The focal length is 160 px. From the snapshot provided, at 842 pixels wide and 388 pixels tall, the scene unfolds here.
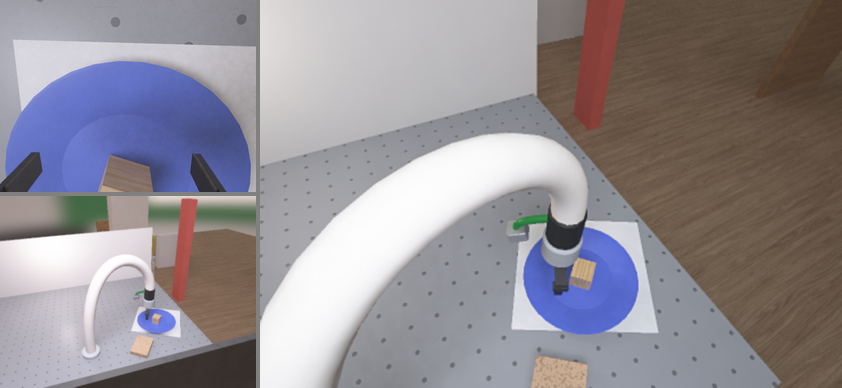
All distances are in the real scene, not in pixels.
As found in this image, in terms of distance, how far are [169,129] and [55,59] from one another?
124 millimetres

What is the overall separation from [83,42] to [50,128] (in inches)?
3.32

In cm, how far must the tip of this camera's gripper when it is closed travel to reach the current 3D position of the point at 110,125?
5.2

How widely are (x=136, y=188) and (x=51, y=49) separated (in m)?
0.14

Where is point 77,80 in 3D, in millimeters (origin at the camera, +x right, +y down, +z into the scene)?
(-42, -13, 137)

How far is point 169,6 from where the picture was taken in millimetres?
137

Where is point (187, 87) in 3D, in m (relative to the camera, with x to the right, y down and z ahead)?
(0.049, -0.007, 0.135)

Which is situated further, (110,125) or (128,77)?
(110,125)

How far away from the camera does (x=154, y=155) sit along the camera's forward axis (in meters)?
0.16

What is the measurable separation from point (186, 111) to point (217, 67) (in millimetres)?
49

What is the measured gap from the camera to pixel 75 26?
143mm

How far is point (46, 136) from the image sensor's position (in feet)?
0.51

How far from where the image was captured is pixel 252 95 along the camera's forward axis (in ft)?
0.50

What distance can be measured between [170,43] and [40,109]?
5.06 inches

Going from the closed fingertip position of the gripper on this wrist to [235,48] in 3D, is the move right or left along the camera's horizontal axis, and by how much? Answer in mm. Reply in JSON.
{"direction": "right", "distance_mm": 101}

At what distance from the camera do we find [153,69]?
0.13 m

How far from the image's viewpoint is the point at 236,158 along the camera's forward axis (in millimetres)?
149

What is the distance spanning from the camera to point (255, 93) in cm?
15.1

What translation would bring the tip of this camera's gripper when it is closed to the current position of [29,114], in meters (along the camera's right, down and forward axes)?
(-0.079, -0.028, 0.036)

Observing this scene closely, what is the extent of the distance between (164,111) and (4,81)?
0.501 ft

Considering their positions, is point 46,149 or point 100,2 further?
point 46,149

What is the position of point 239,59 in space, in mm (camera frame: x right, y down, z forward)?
(98, -32, 144)

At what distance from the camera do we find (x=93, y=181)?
17.3cm
